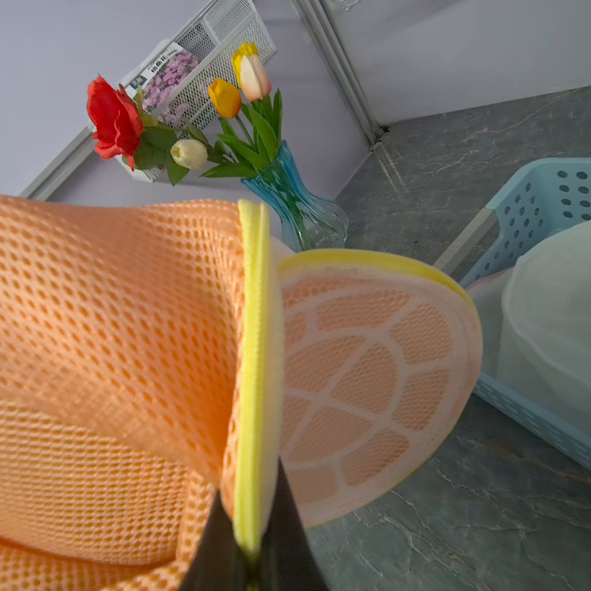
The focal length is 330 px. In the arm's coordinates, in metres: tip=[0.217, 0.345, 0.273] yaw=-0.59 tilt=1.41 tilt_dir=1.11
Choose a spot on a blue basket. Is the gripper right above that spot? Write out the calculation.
Blue basket: pixel (559, 191)
Spot straight below the gripper: (250, 476)
Error right in the picture ≈ 0.219 m
Error up in the picture ≈ 0.269 m
Picture right, in the arm's axes = (cos(yaw), sin(yaw)) = (cos(-0.59), sin(-0.59)) = (0.831, -0.556)
Picture up, in the arm's axes = (-sin(yaw), cos(yaw)) = (0.556, 0.831)
Move = error right × picture right + error up × picture up = 0.219 × (0.831, -0.556) + 0.269 × (0.556, 0.831) = (0.332, 0.102) m
Goal = tip + move = (0.217, 0.345) + (0.332, 0.102) = (0.549, 0.447) m
Distance to move = √(0.332² + 0.102²) = 0.347 m
Lined up (within 0.02 m)? 0.347 ≥ 0.02, so no
